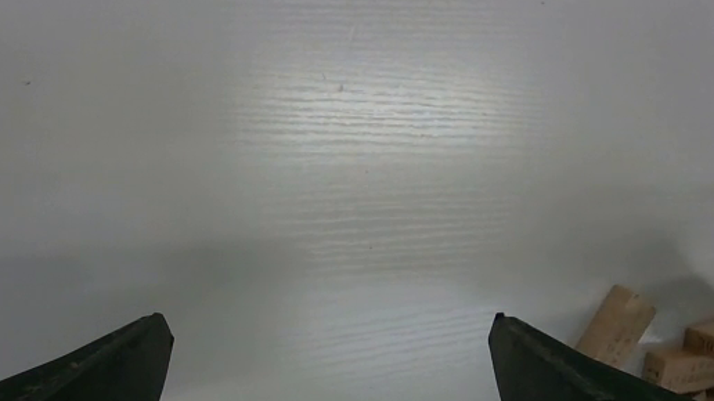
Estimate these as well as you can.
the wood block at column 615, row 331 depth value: 30.1 centimeters
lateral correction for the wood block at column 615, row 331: right
